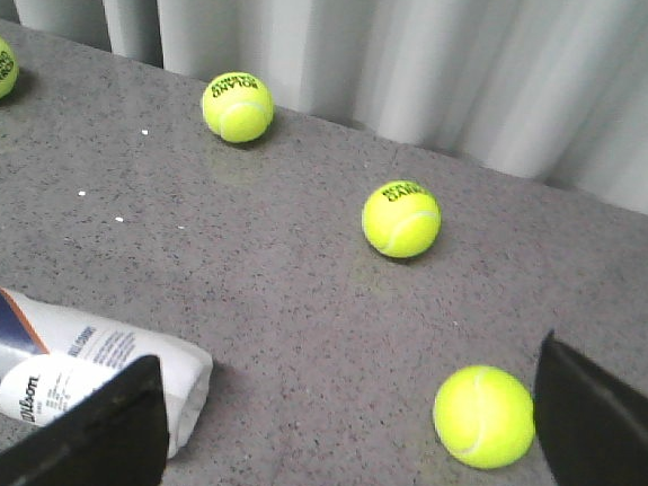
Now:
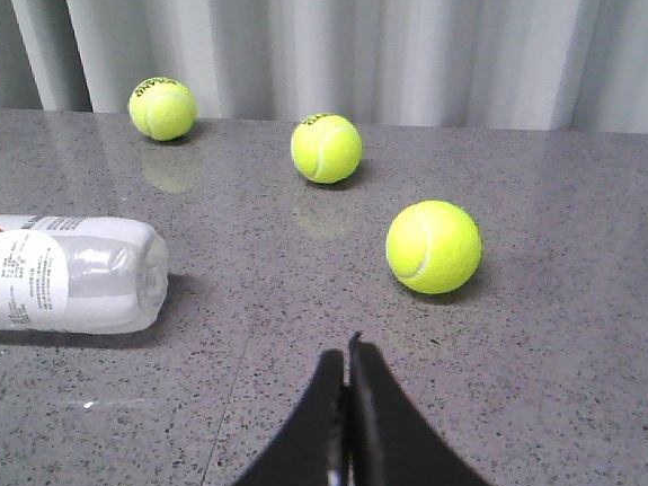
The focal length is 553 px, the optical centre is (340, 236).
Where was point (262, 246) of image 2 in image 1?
[309, 336]
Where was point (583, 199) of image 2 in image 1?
out of view
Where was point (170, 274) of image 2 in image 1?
[214, 363]
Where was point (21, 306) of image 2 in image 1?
hidden
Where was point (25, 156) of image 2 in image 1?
[87, 131]
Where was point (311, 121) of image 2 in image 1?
[392, 196]
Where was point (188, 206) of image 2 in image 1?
[244, 255]
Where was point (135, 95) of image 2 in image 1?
[211, 94]
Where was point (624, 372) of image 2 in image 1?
out of view
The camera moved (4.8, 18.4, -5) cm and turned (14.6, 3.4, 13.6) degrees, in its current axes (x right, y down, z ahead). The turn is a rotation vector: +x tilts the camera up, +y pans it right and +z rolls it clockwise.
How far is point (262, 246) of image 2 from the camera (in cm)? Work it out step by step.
Same point in image 1: (309, 336)
Lens distortion: small
With the camera's turn undone = (309, 336) rotated by (-14.6, -3.4, -13.6) degrees = (316, 501)
Shift in y = 501 - 246 = 255 px
Pixels from centre = 501 - 236 = 265 px
Depth = (focal length · move down - pixels from centre · move ahead) / shift = (553 · 18.4 - 265 · (-5)) / 255 = (10175.2 - (-1325)) / 255 = 11500.2 / 255 = 45.1 cm
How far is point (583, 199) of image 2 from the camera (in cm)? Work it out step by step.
Same point in image 1: out of view, so can't triangulate
Estimated depth ≈ 52.4 cm
